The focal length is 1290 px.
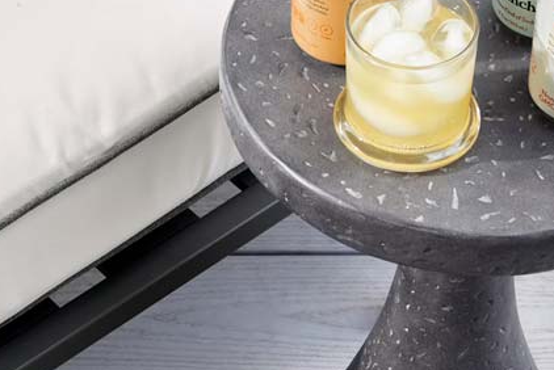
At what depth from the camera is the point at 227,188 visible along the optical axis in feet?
4.87

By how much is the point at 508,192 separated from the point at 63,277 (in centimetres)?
39

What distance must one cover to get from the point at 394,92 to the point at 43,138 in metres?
0.31

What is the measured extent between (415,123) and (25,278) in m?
0.37

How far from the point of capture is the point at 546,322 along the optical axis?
1.35m

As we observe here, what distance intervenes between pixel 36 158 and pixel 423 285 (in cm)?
30

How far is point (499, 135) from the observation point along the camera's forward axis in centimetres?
79

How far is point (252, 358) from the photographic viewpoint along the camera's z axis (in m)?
1.34

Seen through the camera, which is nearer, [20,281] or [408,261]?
[408,261]

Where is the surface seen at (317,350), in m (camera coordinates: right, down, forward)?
(0.04, 0.17, 1.34)

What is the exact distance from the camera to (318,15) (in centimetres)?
82

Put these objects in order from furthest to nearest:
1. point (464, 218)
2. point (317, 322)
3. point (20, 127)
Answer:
1. point (317, 322)
2. point (20, 127)
3. point (464, 218)

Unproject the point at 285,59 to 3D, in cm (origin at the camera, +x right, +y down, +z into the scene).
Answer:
(1, -8, 85)

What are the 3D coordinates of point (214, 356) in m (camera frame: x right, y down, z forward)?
(-0.06, 0.18, 1.34)

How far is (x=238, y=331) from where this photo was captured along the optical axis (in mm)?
1358

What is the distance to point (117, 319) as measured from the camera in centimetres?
104

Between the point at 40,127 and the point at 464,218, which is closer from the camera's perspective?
the point at 464,218

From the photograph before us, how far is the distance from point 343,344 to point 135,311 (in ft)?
1.16

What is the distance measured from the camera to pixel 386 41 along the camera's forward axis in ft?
2.51

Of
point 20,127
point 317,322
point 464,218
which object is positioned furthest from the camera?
point 317,322

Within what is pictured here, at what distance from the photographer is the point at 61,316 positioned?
103cm

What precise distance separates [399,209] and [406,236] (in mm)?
17
